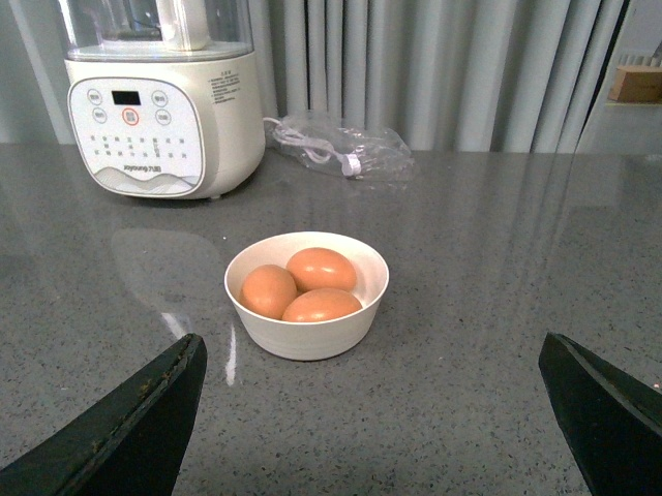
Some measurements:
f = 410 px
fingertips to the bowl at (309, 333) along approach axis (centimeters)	12.5
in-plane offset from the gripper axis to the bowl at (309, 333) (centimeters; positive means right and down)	[-2.2, 10.5]
